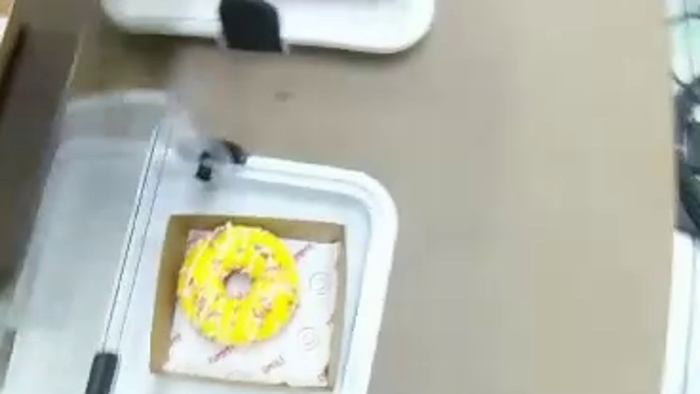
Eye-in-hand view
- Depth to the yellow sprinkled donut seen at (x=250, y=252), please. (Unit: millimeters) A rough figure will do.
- 528 mm
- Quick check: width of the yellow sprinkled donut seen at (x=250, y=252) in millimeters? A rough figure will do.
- 91 mm
